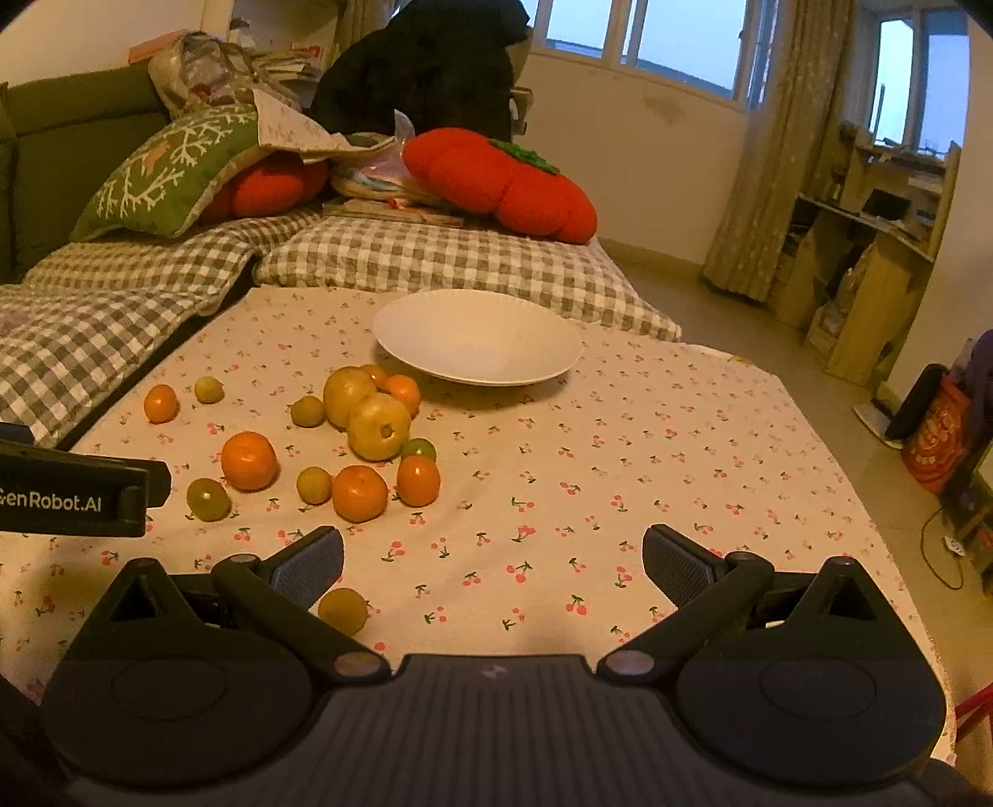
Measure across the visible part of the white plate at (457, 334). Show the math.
Physical span ≈ 20.8 cm
Edge pixels: (373, 322), (581, 352)
Apparent span = √((581 − 373)² + (352 − 322)²) = 210 px
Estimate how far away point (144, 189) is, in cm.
48.3
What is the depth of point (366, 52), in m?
1.031
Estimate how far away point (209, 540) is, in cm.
25.1
